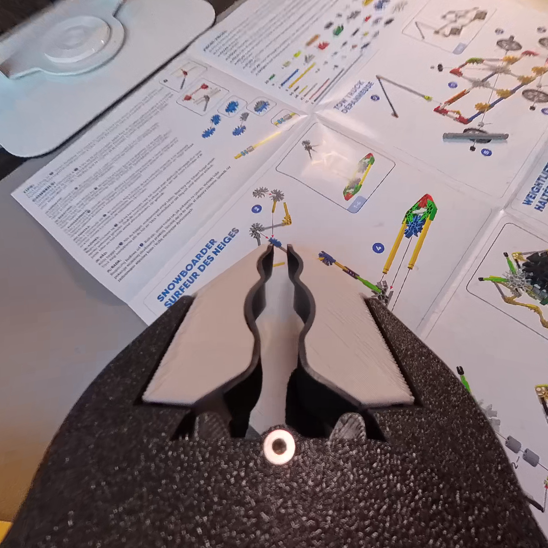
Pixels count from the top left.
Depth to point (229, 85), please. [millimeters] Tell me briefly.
Maybe 228mm.
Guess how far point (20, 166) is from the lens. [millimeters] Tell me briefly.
About 222mm.
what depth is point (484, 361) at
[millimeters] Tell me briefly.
The depth is 134mm.
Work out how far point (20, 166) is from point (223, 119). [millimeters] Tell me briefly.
I get 164mm.
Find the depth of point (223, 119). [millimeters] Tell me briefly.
Somewhere near 214mm.
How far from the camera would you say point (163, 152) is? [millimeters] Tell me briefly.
I'd say 210mm.
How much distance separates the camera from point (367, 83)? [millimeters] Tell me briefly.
212mm from the camera.
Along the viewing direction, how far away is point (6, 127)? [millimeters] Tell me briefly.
Approximately 236mm.
